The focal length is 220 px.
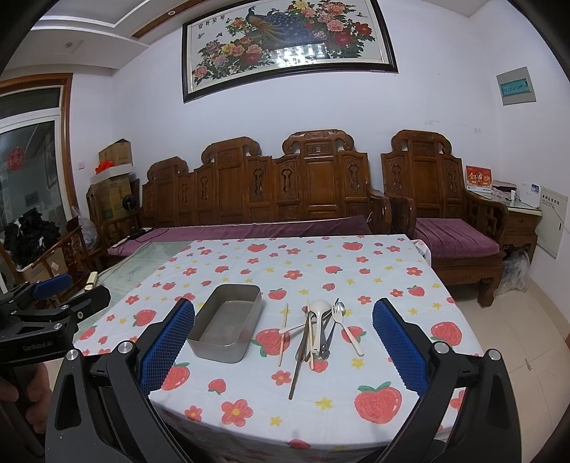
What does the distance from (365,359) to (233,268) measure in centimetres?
53.2

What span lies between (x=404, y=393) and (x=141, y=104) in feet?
9.094

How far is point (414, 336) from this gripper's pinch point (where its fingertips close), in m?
0.077

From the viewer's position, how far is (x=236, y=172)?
5.397ft

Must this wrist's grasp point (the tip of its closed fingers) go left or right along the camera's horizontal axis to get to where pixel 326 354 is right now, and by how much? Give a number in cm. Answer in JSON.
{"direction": "right", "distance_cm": 8.0}

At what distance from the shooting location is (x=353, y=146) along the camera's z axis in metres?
1.408

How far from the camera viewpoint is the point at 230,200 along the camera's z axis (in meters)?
1.686

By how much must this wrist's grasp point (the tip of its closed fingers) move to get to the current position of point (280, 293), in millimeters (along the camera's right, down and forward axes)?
(-10, 109, 458)

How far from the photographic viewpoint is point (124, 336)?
42.9 cm

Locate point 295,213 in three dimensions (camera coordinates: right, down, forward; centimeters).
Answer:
(8.7, -19.6, 157.8)

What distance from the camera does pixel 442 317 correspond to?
0.389m

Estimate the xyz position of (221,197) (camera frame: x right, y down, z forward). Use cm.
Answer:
(-50.7, -34.6, 170.3)

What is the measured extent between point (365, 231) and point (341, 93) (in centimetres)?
103.7

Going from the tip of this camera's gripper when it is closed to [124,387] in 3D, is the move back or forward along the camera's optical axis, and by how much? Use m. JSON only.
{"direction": "back", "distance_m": 0.084}

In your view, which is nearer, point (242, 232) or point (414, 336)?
point (414, 336)

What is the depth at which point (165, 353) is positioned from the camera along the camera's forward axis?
0.078 meters

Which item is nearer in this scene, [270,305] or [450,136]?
[270,305]

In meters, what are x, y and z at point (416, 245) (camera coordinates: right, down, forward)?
(0.625, 0.023, 0.896)

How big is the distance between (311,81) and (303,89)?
92 millimetres

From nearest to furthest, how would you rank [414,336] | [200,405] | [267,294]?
[414,336] < [200,405] < [267,294]

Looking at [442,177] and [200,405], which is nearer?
[200,405]

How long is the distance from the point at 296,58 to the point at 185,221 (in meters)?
1.663

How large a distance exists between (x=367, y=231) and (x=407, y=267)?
0.646 m

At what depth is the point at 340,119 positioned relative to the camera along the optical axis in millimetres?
1393

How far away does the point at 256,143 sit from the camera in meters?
1.567

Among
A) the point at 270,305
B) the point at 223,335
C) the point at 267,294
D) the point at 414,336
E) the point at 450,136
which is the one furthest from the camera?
the point at 450,136

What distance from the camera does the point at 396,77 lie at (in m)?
1.157
